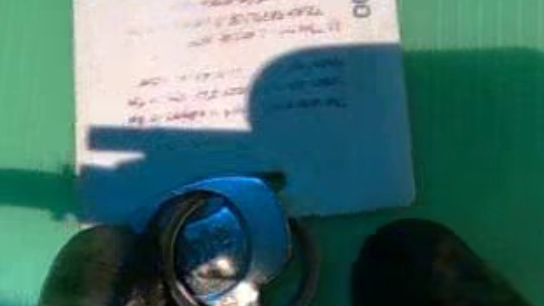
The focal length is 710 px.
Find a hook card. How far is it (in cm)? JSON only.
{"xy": [233, 7], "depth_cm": 11.4}
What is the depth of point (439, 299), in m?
0.084
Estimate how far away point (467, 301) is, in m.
0.082
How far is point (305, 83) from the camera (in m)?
0.110
